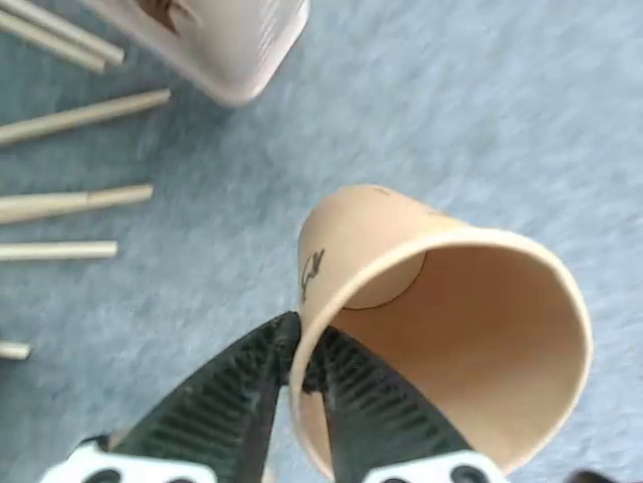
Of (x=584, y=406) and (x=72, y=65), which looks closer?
(x=72, y=65)

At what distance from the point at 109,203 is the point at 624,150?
12.49 inches

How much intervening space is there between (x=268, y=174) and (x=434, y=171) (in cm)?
9.8

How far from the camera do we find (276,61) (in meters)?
0.247

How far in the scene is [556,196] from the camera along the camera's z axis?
292 millimetres

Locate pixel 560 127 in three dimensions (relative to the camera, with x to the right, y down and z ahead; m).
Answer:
(0.152, -0.068, 0.288)

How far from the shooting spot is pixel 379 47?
25.7cm

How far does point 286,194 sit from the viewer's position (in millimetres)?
257

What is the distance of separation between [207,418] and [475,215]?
0.232 m

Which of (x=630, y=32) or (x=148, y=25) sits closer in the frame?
(x=148, y=25)

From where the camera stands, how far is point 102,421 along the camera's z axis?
0.254m

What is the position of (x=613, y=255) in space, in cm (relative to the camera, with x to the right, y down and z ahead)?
(19.7, 1.2, 30.6)

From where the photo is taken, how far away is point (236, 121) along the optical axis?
0.247m

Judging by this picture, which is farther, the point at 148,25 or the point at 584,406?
the point at 584,406

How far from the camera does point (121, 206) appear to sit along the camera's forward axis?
0.794 feet

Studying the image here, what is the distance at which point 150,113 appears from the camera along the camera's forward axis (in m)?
0.239

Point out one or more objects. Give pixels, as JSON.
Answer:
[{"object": "held cup", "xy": [452, 302]}]

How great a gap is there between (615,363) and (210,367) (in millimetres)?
321
